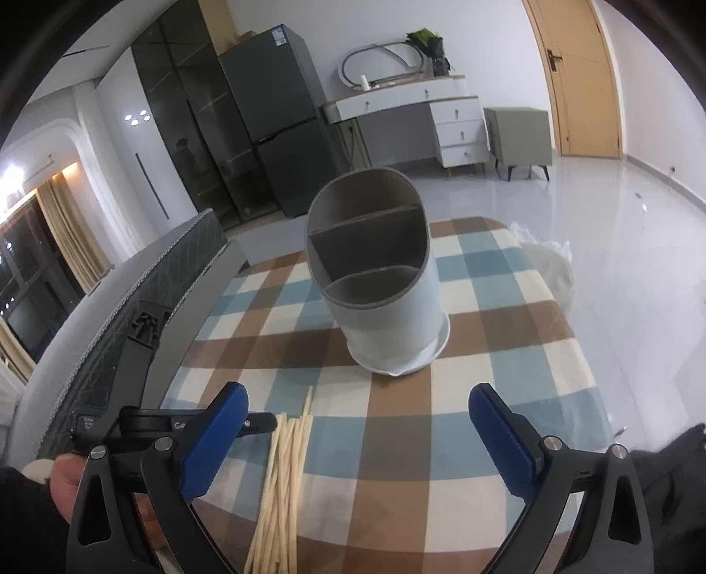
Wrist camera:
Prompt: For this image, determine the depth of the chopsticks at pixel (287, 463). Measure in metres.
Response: 0.224m

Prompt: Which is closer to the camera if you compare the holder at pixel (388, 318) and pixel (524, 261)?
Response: the holder at pixel (388, 318)

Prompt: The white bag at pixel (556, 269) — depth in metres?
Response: 0.512m

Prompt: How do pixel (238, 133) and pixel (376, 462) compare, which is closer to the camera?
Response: pixel (376, 462)

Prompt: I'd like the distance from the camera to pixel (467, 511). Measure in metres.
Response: 0.152m

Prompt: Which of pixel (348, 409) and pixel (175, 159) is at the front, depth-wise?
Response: pixel (348, 409)

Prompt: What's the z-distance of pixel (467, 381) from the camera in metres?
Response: 0.240m

